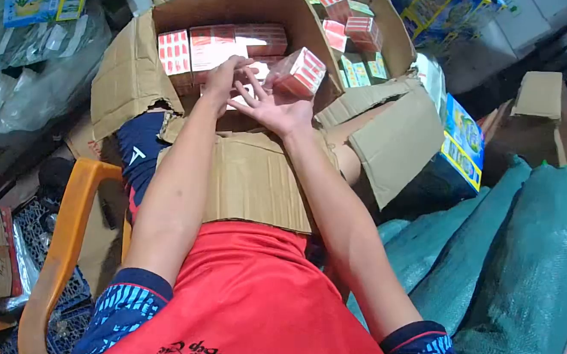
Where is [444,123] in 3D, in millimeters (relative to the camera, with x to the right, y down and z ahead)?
(473, -160, 656)

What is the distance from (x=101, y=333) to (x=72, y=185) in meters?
0.28

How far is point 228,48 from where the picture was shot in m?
0.57

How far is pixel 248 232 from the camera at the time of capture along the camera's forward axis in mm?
341

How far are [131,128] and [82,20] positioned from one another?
1.480 ft

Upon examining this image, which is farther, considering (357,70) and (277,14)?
(357,70)

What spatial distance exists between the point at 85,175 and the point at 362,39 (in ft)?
2.58

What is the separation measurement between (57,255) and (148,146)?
249mm

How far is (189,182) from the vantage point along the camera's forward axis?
0.32 metres

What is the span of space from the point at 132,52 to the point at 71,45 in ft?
1.09

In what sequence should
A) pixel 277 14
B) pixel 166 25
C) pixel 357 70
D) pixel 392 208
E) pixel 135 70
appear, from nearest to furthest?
pixel 135 70 → pixel 166 25 → pixel 277 14 → pixel 357 70 → pixel 392 208

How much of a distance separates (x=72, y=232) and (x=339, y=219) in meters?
0.42

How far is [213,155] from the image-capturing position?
39.1 centimetres

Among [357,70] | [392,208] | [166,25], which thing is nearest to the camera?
[166,25]

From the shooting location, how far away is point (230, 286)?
0.27 m

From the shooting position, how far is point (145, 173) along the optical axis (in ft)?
1.29

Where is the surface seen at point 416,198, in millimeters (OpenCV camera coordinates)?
(448, 65, 804)

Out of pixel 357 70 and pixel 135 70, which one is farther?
pixel 357 70

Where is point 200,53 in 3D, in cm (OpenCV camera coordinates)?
(-18.4, -29.9, 55.8)

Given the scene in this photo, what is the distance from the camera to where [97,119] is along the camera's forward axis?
1.418 ft

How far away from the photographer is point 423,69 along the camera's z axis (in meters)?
0.68

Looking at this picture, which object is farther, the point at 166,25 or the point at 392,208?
the point at 392,208

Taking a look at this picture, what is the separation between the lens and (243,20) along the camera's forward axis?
0.61 meters
